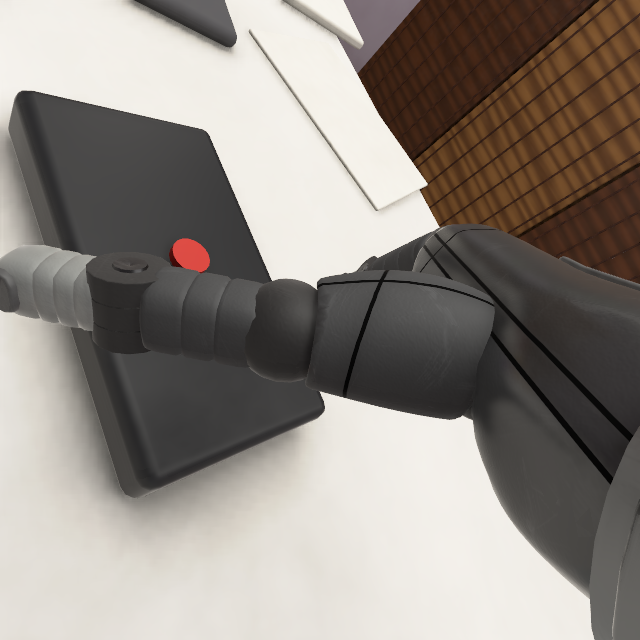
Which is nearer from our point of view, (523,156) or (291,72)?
(291,72)

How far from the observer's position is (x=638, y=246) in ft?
5.010

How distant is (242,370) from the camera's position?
0.769ft

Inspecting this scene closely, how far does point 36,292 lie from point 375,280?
58 millimetres

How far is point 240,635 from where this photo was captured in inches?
8.21

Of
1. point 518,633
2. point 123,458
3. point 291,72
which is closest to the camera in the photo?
point 123,458

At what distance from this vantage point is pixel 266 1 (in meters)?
0.553

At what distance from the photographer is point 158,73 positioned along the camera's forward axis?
0.353 metres

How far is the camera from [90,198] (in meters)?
0.220

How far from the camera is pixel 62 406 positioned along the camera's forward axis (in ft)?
0.664

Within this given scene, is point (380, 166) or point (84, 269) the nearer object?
point (84, 269)

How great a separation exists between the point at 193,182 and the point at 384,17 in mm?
2820

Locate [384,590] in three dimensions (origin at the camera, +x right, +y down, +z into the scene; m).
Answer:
(0.041, 0.173, 0.274)

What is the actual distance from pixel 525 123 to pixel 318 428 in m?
1.852

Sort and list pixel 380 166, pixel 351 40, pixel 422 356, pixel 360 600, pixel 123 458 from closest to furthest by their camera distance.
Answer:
1. pixel 422 356
2. pixel 123 458
3. pixel 360 600
4. pixel 380 166
5. pixel 351 40

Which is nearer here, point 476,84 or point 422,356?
point 422,356

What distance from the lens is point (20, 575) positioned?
0.550ft

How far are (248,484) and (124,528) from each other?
69mm

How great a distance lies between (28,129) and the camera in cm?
21.9

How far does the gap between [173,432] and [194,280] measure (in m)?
0.140

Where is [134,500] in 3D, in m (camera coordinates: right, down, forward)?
(-0.089, 0.086, 0.205)

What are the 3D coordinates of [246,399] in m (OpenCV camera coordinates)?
(-0.039, 0.042, 0.228)

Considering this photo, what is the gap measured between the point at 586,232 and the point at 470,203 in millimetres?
476
